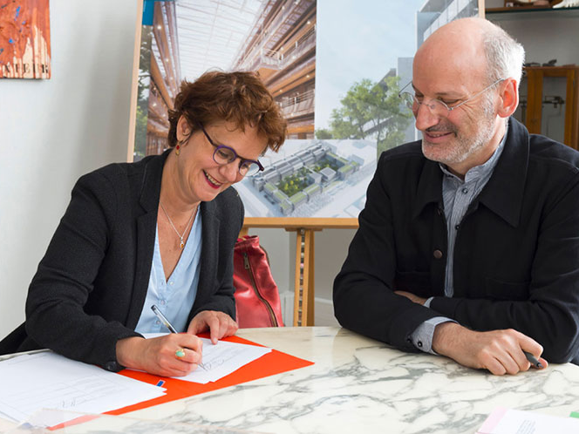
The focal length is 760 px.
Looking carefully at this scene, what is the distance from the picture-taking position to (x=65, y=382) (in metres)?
1.30

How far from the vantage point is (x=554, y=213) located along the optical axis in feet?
5.39

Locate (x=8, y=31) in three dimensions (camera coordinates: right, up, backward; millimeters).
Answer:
(-1078, 710, -2896)

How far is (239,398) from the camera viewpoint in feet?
4.08

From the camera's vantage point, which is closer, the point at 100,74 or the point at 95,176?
the point at 95,176

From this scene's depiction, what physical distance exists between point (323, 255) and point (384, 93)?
4.68 ft

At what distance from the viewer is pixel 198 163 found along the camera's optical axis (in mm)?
1704

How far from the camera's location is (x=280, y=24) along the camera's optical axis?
3.00 m

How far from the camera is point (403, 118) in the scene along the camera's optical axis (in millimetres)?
2941

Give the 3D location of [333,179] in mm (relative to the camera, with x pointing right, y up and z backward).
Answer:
(168, 141, -2904)

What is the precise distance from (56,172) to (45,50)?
51cm

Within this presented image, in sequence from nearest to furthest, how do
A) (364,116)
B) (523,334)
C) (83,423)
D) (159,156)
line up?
(83,423), (523,334), (159,156), (364,116)

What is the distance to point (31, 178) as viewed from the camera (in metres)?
3.07

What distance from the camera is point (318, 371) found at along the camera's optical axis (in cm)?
139

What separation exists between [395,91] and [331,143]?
0.32 m

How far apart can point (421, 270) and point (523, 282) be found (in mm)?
249

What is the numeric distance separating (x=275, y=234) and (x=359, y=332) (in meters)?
2.65

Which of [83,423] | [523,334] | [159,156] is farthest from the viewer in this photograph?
[159,156]

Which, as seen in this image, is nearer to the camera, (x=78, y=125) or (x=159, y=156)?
(x=159, y=156)

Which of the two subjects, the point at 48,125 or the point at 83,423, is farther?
the point at 48,125

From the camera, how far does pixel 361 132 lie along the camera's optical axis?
293 cm

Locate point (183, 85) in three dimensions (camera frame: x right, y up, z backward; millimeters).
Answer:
(-252, 312, -1802)

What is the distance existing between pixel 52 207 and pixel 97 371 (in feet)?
6.43
